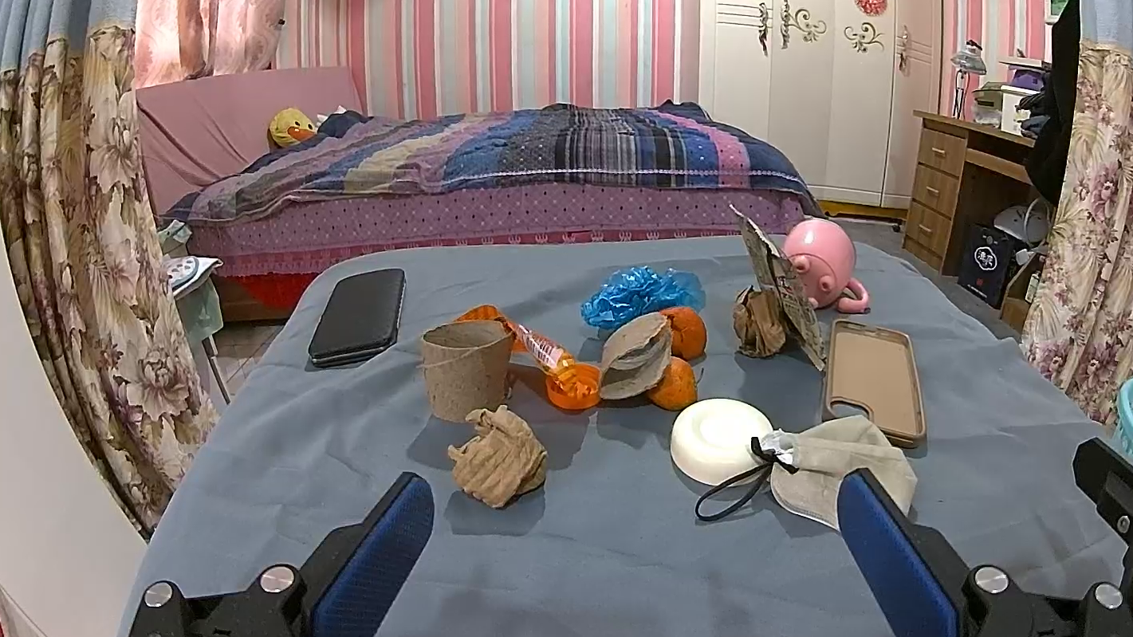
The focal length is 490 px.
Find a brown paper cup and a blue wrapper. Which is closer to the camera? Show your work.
Brown paper cup: pixel (466, 355), depth ≈ 28.5 cm
Blue wrapper: pixel (630, 294), depth ≈ 39.4 cm
Compare the depths: 28.5 < 39.4
Closer: brown paper cup
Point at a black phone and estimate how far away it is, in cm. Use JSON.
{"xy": [359, 319], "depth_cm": 39.3}
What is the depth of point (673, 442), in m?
0.278
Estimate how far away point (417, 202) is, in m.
1.234
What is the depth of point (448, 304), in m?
0.439
